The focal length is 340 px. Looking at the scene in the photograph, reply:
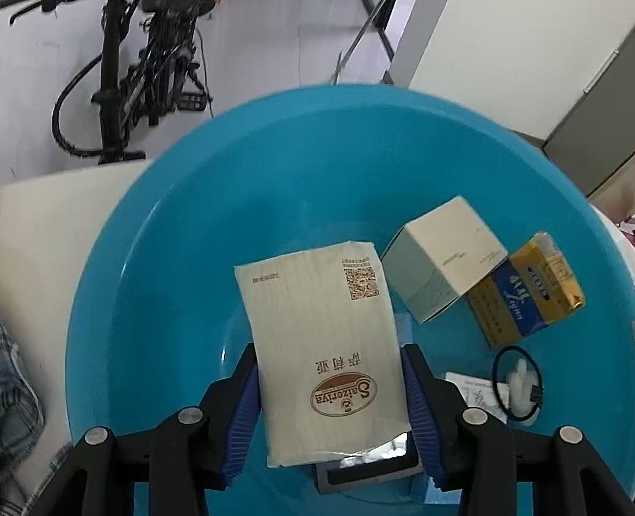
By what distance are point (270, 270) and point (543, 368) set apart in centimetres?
23.0

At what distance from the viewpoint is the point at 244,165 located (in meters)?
0.17

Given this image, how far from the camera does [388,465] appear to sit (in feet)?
0.55

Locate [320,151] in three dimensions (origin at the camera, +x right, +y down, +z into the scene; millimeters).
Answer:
(1, -65, 197)

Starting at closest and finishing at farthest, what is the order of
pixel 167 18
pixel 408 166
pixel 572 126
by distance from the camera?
1. pixel 408 166
2. pixel 167 18
3. pixel 572 126

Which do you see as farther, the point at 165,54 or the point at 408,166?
the point at 165,54

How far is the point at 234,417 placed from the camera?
0.248ft

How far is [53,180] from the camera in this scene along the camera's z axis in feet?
0.79

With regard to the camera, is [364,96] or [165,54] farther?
[165,54]

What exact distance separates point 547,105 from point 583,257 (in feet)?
5.55

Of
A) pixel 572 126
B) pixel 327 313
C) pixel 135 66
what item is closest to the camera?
pixel 327 313

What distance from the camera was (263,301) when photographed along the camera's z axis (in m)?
0.11

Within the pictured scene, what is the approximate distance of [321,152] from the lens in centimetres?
19.9

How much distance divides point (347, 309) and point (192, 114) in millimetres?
1348

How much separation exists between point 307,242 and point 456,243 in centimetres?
9.9

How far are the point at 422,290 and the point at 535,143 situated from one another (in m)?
1.94

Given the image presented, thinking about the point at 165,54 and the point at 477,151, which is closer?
the point at 477,151

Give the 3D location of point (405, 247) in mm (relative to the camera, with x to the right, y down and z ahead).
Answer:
(55, -6, 204)

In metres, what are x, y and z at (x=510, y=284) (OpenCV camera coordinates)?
(0.131, 0.018, 0.201)

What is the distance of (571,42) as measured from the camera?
92.8 cm

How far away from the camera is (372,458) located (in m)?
0.17

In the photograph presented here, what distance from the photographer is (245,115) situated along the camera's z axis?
0.554ft

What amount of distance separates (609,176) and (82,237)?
6.076 feet
